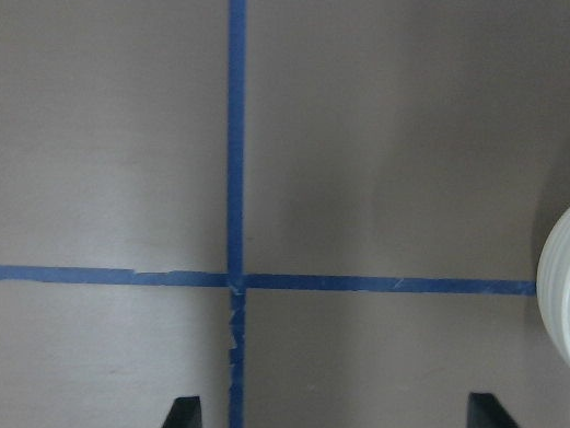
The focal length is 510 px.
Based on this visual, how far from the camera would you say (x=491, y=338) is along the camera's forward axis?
33.8 cm

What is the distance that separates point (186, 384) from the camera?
33.1 cm

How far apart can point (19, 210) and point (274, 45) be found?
18.1 cm

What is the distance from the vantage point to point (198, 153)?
1.007ft

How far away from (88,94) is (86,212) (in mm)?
70

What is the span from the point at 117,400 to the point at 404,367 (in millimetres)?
191

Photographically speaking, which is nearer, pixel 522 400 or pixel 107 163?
pixel 107 163

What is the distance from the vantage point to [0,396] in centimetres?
32.6

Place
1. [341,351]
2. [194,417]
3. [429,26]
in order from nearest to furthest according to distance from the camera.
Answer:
[194,417], [429,26], [341,351]

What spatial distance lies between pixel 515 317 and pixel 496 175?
0.322 feet

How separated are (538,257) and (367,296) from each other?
116 millimetres

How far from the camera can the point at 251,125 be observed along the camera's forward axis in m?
0.306

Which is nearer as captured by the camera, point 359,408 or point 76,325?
point 76,325

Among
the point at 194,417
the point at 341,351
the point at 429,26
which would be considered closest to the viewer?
the point at 194,417

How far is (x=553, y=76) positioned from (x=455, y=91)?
6.2 cm

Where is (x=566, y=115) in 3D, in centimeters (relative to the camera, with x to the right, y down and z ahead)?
(17.5, -6.1, 31.6)

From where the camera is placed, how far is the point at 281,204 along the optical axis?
31.4cm

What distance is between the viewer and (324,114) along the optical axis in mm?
307

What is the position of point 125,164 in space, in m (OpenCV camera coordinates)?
(-0.095, -0.029, 0.306)

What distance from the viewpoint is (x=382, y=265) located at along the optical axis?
0.325m

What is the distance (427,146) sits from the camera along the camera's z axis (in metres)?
0.314

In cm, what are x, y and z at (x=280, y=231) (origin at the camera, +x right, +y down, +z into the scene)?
(-0.3, 1.1, 31.7)
